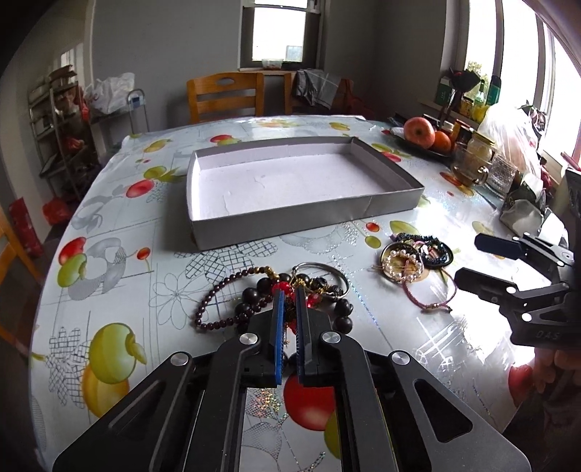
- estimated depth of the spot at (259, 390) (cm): 12.3
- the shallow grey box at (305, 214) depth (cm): 22.2
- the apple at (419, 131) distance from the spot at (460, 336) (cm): 50.5
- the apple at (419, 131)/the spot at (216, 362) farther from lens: apple at (419, 131)
